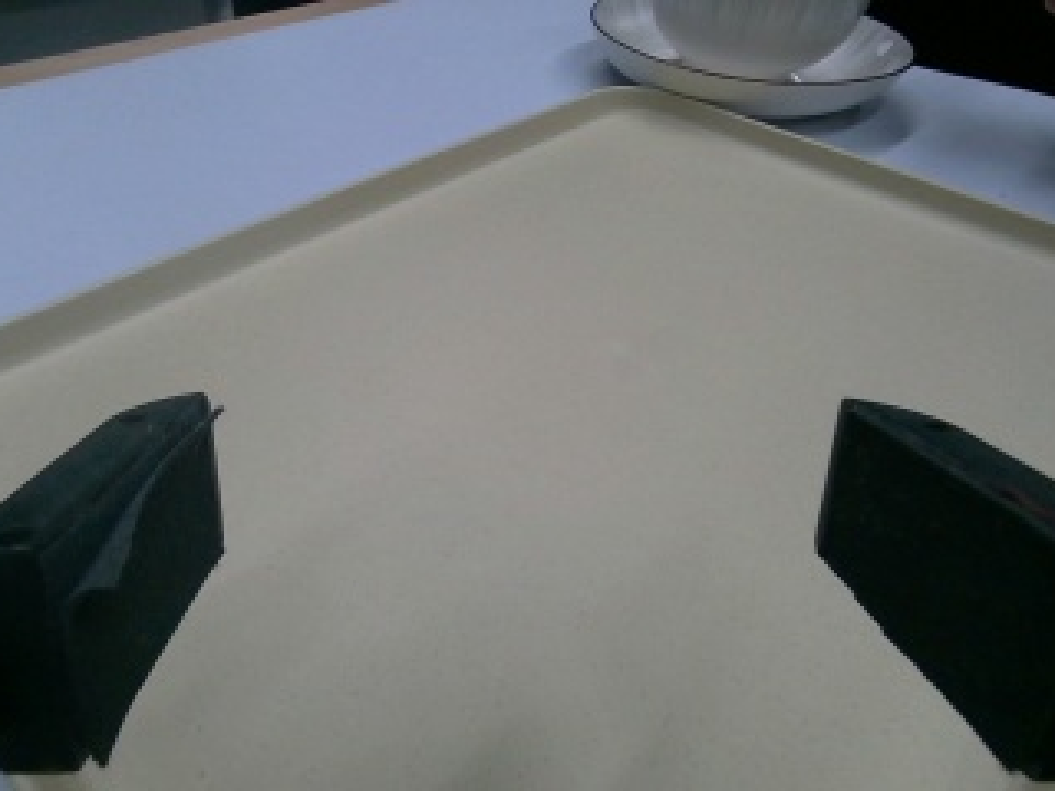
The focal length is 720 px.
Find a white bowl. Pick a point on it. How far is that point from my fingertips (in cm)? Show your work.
Where the fingertips would meet: at (513, 443), depth ≈ 11.4 cm
White bowl: at (736, 37), depth ≈ 35.8 cm
Forward = object depth − fingertip depth = 35.8 − 11.4 = 24.4 cm
Right of the fingertips ≈ 13.4 cm
Down from the fingertips ≈ -18.8 cm
Straight-line distance = √(forward² + right² + down²) = √(24.4² + 13.4² + (-18.8)²) = 33.6 cm
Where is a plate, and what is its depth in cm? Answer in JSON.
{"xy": [802, 93], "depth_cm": 35.3}
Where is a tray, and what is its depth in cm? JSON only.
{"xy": [532, 351], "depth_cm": 23.4}
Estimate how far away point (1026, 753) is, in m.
0.07
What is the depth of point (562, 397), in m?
0.22
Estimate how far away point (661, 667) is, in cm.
15.7
